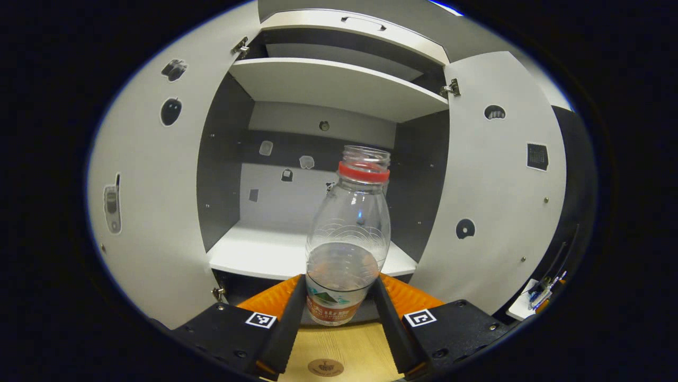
Is a bottle in the frame? True or false?
true
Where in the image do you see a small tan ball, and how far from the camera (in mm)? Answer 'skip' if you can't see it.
skip
Guess how far the point at (x=435, y=163) is from the lens. I need it in mm.
346 millimetres
How far away does the point at (x=330, y=92) sit from the point where this was shot, in mm?
365 millimetres
